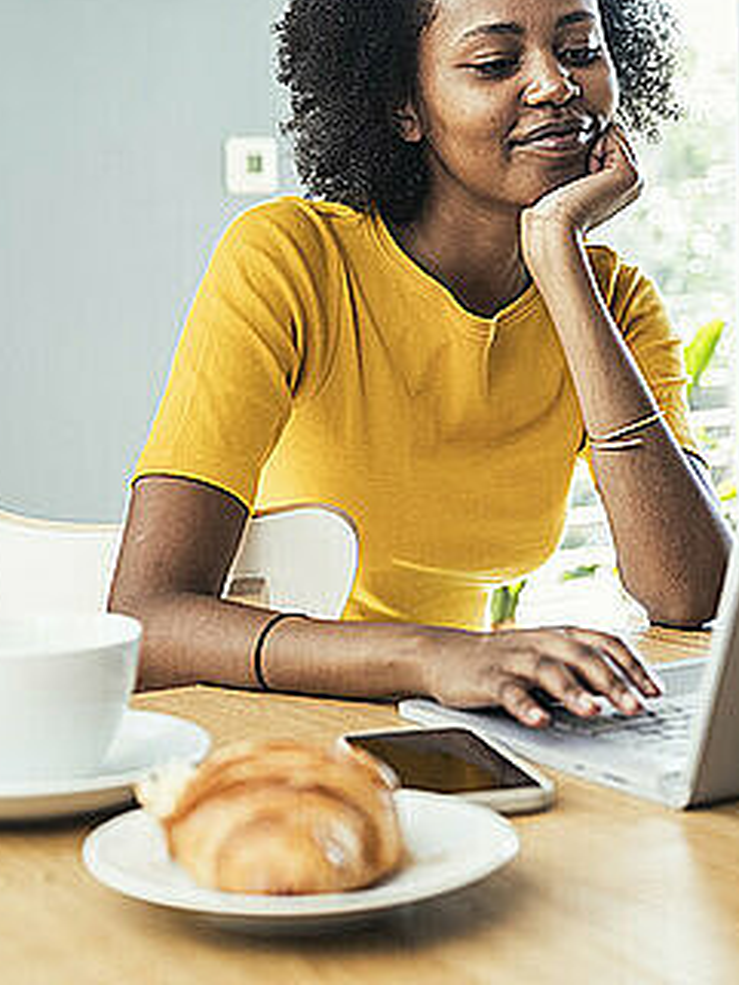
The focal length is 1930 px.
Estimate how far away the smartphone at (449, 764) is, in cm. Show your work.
Edges: (342, 739), (555, 793)
Physical size across the view ≈ 10.4 cm
Size in pixels = √((555 - 342)² + (793 - 739)²) = 220 px
Depth = focal length × physical size / size in pixels = 1930 × 10.4 / 220 = 91.2 cm
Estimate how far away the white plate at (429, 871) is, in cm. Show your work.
Edges: (82, 868), (520, 838)
Physical size across the view ≈ 16.6 cm
Size in pixels = √((520 - 82)² + (868 - 838)²) = 439 px
Depth = focal length × physical size / size in pixels = 1930 × 16.6 / 439 = 73.0 cm
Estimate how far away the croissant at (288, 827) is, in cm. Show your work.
Edges: (141, 807), (397, 807)
Physical size across the view ≈ 9.5 cm
Size in pixels = 397 - 141 = 256 px
Depth = focal length × physical size / size in pixels = 1930 × 9.5 / 256 = 71.6 cm
